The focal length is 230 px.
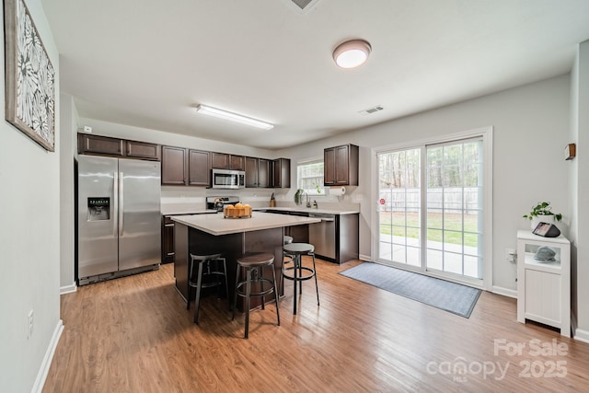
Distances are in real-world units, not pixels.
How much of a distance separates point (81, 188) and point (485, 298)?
215 inches

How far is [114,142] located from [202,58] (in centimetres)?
249

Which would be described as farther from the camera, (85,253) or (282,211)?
(282,211)

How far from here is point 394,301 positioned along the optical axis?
2.68 metres

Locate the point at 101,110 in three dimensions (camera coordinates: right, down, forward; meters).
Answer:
(-2.91, -1.29, 3.44)

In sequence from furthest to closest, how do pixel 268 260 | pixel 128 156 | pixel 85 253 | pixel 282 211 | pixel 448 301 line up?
pixel 282 211, pixel 128 156, pixel 85 253, pixel 448 301, pixel 268 260

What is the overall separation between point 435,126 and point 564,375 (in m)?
2.93

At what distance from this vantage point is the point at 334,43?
1.95 meters

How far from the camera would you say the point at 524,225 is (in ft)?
8.89

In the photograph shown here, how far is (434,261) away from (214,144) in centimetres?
495

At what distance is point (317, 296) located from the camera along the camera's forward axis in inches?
101

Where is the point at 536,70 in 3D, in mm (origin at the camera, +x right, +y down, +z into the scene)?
(2510, -1310, 2369)

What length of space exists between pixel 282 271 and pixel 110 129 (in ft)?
12.9

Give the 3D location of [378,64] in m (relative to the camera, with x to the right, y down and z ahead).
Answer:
(0.83, -1.30, 2.26)

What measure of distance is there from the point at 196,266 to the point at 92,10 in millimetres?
2346

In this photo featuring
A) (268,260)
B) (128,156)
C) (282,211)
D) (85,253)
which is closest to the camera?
(268,260)

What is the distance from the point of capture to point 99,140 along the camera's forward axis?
3.48m

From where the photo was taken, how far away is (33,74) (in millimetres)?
1403

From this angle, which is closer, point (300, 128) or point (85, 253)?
point (85, 253)

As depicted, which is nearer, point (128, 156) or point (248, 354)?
point (248, 354)

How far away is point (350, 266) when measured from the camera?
3980 millimetres

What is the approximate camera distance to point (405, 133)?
3.75 metres

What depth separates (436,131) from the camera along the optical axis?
3.40 m
